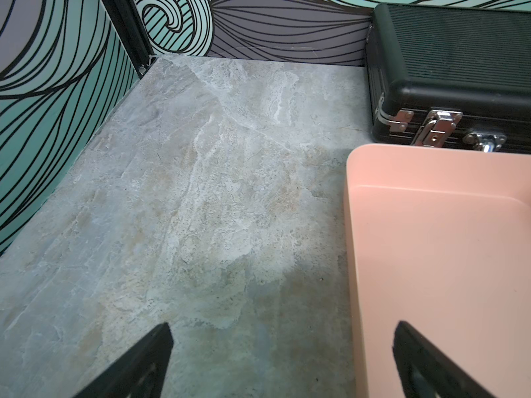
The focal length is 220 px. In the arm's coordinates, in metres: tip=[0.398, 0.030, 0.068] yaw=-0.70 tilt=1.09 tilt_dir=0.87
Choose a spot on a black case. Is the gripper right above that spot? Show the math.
Black case: pixel (512, 68)
Where the gripper would land: (282, 345)
Error right in the picture: about 0.219 m
Error up in the picture: about 0.204 m
Picture right, in the arm's axes = (cos(yaw), sin(yaw)) = (cos(-0.70), sin(-0.70)) = (0.765, -0.644)
Picture up, in the arm's axes = (-sin(yaw), cos(yaw)) = (0.644, 0.765)
Move = error right * picture right + error up * picture up = 0.219 * (0.765, -0.644) + 0.204 * (0.644, 0.765) = (0.299, 0.015) m
New position = tip + move = (0.398, 0.030) + (0.299, 0.015) = (0.697, 0.045) m
Distance to move = sqrt(0.299^2 + 0.015^2) = 0.299 m
Lined up (within 0.02 m)? 0.299 >= 0.02, so no
